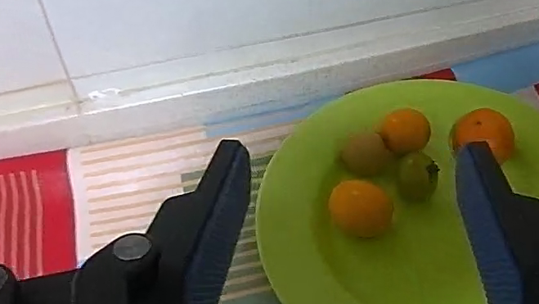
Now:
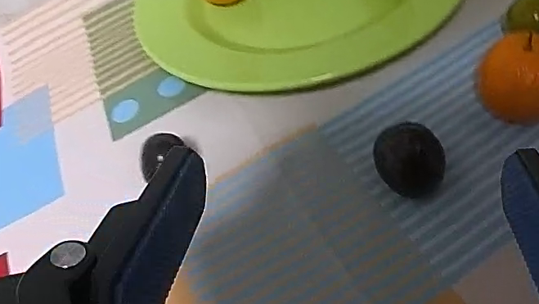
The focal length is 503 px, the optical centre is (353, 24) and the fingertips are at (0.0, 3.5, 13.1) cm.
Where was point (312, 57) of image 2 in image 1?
out of view
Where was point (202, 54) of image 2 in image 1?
[329, 299]
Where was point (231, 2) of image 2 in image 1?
[366, 238]
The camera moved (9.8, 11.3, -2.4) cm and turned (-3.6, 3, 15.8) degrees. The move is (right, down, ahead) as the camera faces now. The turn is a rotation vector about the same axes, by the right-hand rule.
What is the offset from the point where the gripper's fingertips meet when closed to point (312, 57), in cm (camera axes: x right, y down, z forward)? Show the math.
In image 1: out of view, so can't triangulate
Estimated depth: about 25.0 cm
Right of the camera = (x - centre x) * depth / focal length = (312 - 353) * 25.0 / 503 = -2.0 cm
Down from the camera = (y - centre y) * depth / focal length = (57 - 24) * 25.0 / 503 = 1.6 cm
Offset = (right, down, depth) - fingertips = (-2.0, 1.6, 25.0) - (0.0, 3.5, 13.1) = (-2.0, -1.9, 11.9) cm
If I closed now, would that point be between the fingertips? no
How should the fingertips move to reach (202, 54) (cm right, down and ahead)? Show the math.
In image 1: (329, 299)
Lens distortion: too large to triangulate
Estimated depth: about 26.1 cm
Right of the camera: about -8.1 cm
Down from the camera: about 1.6 cm
Offset = (right, down, depth) - fingertips = (-8.1, 1.6, 26.1) - (0.0, 3.5, 13.1) = (-8.1, -1.9, 13.0) cm
If I closed now, would that point be between the fingertips? no
